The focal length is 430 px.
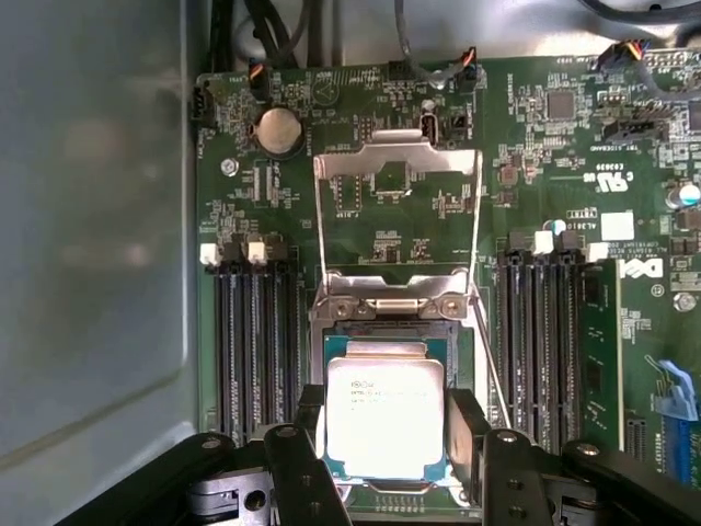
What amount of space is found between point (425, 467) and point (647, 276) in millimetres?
123

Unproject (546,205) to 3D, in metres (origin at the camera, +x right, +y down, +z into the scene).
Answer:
(0.083, -0.027, 0.185)

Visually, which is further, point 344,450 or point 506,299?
point 506,299

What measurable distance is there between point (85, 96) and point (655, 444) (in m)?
0.25

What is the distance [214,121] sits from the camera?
0.20 meters

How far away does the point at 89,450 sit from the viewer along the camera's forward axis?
128 millimetres

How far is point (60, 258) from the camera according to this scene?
117mm

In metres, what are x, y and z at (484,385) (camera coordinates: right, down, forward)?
(0.057, 0.050, 0.184)

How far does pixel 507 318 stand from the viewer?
18.3 cm

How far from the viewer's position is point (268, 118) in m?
0.19

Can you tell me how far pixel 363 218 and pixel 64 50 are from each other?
0.12m

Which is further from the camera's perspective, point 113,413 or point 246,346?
point 246,346

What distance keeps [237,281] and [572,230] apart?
139 millimetres

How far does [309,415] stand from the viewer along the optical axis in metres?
0.13

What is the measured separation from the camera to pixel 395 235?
18.9 cm

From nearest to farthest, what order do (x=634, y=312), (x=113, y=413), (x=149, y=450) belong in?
(x=113, y=413) → (x=149, y=450) → (x=634, y=312)

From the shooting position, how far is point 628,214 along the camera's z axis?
0.18 meters

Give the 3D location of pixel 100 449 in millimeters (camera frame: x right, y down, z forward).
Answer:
(-78, 56, 133)

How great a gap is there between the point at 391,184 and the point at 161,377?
0.405ft

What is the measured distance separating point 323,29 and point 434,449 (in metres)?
0.19

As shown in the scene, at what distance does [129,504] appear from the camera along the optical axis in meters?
0.08

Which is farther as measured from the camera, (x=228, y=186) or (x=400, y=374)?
(x=228, y=186)

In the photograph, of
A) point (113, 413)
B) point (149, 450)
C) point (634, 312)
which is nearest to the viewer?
point (113, 413)
